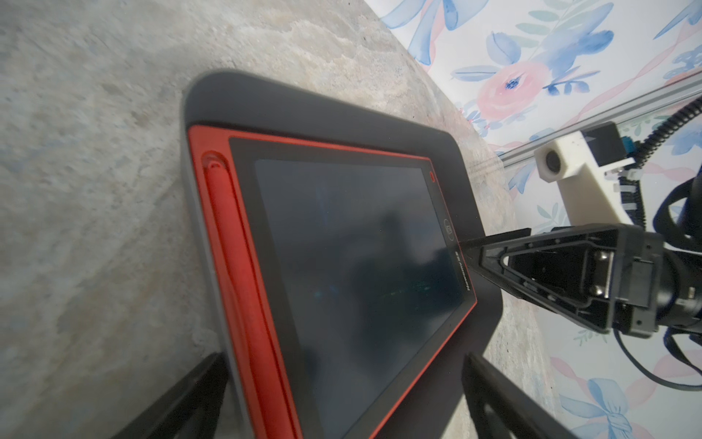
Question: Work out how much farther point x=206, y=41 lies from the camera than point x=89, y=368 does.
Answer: 5.6 centimeters

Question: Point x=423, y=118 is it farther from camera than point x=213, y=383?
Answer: yes

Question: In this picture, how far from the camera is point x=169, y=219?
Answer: 10.6 centimeters

